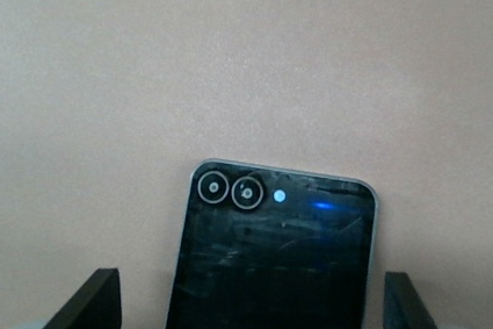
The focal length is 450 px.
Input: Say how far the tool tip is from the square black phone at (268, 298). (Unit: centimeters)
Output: Roughly 1.0 centimeters.
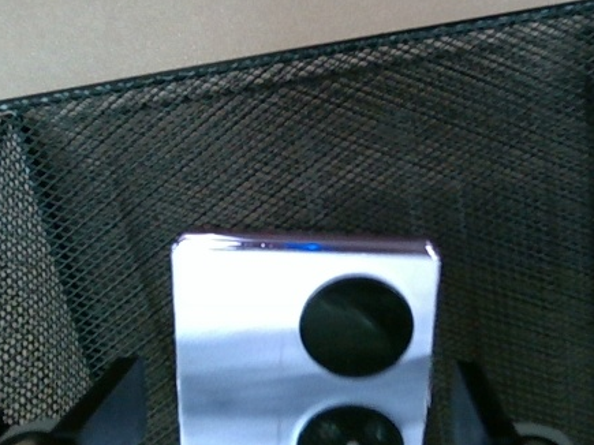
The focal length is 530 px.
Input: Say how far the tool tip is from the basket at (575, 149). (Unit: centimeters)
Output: Roughly 14.7 centimeters.
